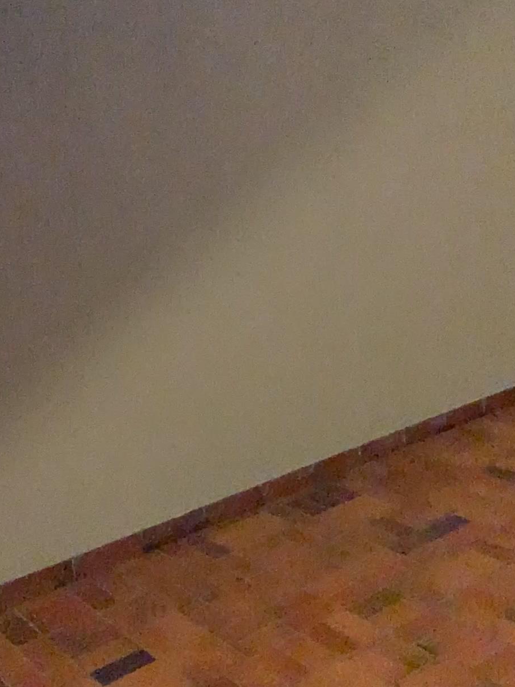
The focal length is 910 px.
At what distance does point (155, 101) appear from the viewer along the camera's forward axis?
3.43 meters

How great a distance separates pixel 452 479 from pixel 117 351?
1584 mm

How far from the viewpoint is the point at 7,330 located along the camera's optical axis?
3.18 meters

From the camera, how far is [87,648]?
293 centimetres

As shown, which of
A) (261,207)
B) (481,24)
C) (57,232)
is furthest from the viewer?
(481,24)

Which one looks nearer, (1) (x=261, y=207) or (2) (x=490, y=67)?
(1) (x=261, y=207)

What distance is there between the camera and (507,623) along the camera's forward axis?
9.46 ft

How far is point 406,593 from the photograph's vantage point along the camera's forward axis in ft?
10.2

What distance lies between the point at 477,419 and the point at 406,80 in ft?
5.71

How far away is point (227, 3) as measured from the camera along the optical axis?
140 inches

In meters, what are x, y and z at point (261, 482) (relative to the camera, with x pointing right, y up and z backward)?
(0.02, -0.62, -4.04)

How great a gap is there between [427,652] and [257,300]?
5.39ft

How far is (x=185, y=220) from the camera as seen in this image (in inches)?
141

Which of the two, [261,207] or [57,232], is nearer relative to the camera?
[57,232]

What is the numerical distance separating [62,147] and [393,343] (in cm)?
193

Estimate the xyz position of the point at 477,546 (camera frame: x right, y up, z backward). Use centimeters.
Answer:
(81, -75, -338)

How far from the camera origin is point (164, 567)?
3.42 meters

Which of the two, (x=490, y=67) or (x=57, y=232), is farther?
(x=490, y=67)

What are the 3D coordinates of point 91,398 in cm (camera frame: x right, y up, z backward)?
(-63, -21, -344)

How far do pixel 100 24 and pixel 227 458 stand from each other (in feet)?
5.96

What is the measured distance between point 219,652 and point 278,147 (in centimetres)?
205

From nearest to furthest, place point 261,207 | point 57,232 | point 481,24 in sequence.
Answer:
point 57,232, point 261,207, point 481,24

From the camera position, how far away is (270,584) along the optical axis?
127 inches
